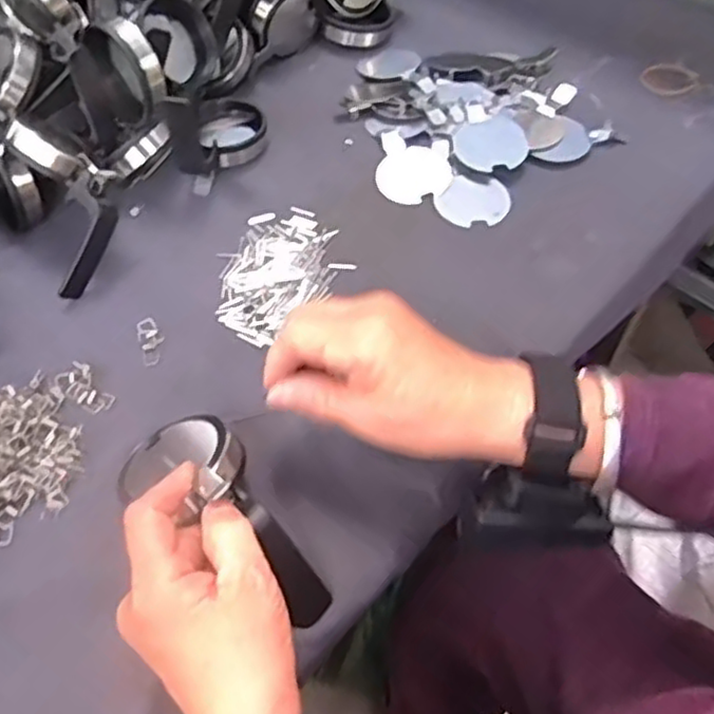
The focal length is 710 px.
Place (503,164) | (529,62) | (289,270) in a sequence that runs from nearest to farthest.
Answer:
(289,270)
(503,164)
(529,62)

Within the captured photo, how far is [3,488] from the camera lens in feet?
1.289

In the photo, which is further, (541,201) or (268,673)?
(541,201)

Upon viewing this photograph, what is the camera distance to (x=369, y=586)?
38.4 centimetres

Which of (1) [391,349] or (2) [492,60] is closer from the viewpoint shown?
(1) [391,349]

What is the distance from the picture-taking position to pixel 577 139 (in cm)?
58.0

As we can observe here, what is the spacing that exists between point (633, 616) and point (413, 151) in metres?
0.366

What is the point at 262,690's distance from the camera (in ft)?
0.968

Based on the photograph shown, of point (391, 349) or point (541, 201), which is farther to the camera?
point (541, 201)

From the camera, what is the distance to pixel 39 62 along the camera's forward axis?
483 mm

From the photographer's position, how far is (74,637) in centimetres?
35.2

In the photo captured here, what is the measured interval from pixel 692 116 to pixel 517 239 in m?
0.221

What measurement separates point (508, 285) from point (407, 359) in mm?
197

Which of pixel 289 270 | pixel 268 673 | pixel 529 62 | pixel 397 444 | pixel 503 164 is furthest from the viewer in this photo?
pixel 529 62

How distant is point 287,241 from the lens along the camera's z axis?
1.695 ft

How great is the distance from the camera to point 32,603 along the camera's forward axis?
1.192 ft

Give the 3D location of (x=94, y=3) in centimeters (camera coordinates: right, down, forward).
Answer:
(-20.6, -27.5, 53.5)

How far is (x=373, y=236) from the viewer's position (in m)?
0.521

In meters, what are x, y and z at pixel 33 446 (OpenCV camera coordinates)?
(-0.193, 0.053, 0.409)

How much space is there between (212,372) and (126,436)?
6.9 cm

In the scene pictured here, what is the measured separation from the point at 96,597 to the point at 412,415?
0.624 feet

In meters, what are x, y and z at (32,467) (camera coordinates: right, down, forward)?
(-0.189, 0.064, 0.399)
